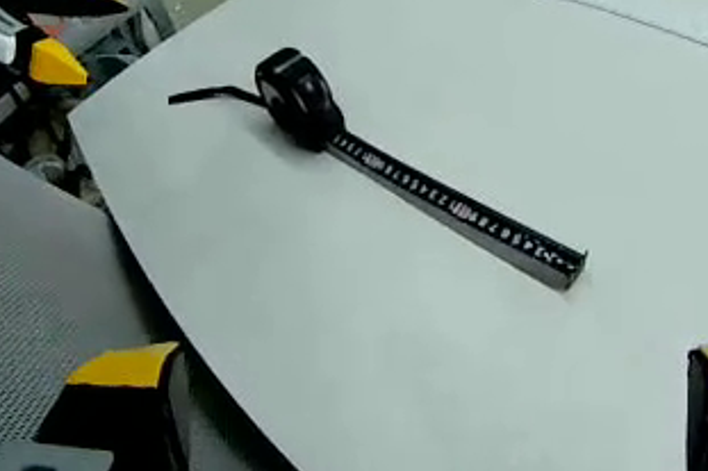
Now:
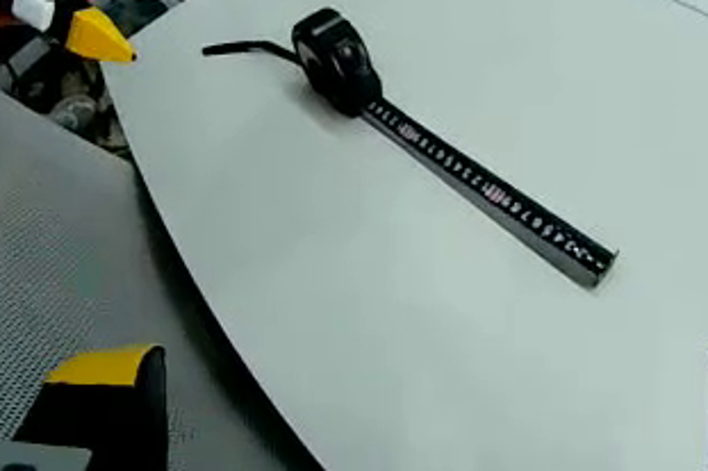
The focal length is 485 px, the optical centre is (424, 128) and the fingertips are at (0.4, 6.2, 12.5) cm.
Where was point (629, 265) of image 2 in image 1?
[598, 266]
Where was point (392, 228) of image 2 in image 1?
[362, 252]
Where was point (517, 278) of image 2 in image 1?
[490, 290]
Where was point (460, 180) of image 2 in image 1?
[428, 202]
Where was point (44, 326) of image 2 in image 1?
[27, 364]
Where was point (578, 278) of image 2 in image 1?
[551, 282]
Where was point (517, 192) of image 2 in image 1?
[483, 207]
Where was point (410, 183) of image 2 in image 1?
[379, 208]
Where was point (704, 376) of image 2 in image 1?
[682, 377]
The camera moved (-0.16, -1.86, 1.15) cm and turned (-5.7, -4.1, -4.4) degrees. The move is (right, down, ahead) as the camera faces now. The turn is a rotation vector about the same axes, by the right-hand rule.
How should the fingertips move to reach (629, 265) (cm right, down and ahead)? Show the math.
Match in image 1: (598, 266)
Lens distortion: significant, but it mostly cancels in the depth
With the camera's turn undone = (598, 266) rotated by (5.7, 4.1, 4.4) degrees = (624, 232)
Parallax in y = 232 − 265 = -33 px
Pixels from centre = 232 − 128 = 104 px
Depth = (focal length × move down − pixels from centre × move ahead) ÷ parallax = (485 × (-1.86) − 104 × 1.15) ÷ (-33) = (-902.1 − 119.6) ÷ (-33) = -1021.7 ÷ (-33) = 31.0 cm
Right of the camera ≈ 14.4 cm
Down from the camera ≈ 9.6 cm
Offset = (right, down, depth) − fingertips = (14.4, 9.6, 31.0) − (0.4, 6.2, 12.5) = (14.0, 3.4, 18.5) cm
Between the fingers? no
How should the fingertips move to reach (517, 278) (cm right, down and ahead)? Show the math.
Match in image 1: (490, 290)
Lens distortion: small
With the camera's turn undone = (490, 290) rotated by (5.7, 4.1, 4.4) degrees = (513, 245)
Parallax in y = 245 − 278 = -33 px
Pixels from centre = 245 − 128 = 117 px
Depth = (focal length × move down − pixels from centre × move ahead) ÷ parallax = (485 × (-1.86) − 117 × 1.15) ÷ (-33) = (-902.1 − 134.55) ÷ (-33) = -1036.65 ÷ (-33) = 31.4 cm
Right of the camera ≈ 6.4 cm
Down from the camera ≈ 10.2 cm
Offset = (right, down, depth) − fingertips = (6.4, 10.2, 31.4) − (0.4, 6.2, 12.5) = (6.0, 4.0, 18.9) cm
Between the fingers? no
